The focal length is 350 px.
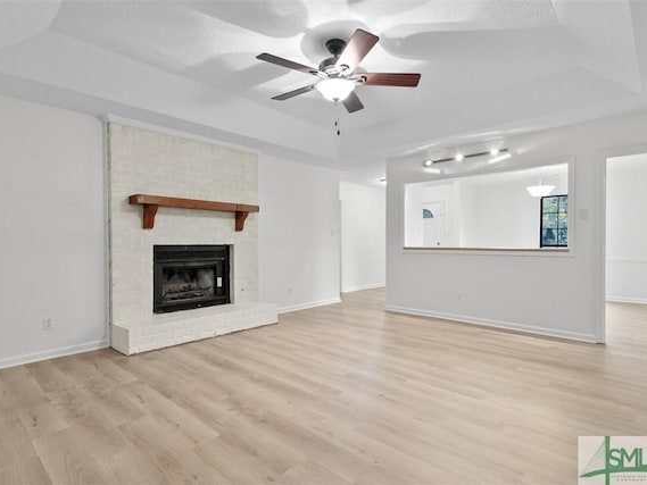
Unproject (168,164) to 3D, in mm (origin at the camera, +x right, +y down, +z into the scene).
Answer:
(-1915, -973, 4367)

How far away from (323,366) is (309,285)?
121 inches

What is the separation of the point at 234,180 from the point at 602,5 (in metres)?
4.27

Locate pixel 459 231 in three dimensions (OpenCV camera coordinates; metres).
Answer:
(3.16, -0.26, 7.99)

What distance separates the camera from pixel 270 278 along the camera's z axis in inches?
222

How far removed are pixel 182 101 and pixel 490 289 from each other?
4532 millimetres

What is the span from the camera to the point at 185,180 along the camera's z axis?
453 centimetres

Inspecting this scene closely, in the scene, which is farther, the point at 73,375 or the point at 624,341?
the point at 624,341

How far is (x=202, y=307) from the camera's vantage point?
4.77m

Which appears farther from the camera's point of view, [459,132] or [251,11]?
[459,132]

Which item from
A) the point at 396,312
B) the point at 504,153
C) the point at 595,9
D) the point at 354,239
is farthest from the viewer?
the point at 354,239

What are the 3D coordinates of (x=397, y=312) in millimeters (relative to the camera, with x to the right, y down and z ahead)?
(1204, 1145, 5639)

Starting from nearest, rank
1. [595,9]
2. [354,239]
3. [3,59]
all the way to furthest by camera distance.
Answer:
[595,9], [3,59], [354,239]

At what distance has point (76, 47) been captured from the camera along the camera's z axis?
10.4 ft

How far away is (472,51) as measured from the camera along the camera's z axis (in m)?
3.18

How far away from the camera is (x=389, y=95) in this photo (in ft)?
13.9

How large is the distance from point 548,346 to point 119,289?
475cm

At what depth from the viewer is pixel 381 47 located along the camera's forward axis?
3.15 metres

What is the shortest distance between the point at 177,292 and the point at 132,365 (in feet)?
4.66

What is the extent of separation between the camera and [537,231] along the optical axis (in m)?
7.69

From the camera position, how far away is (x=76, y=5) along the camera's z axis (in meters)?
2.65

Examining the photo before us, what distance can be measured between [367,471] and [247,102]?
4.24 meters

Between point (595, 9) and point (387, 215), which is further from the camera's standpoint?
point (387, 215)
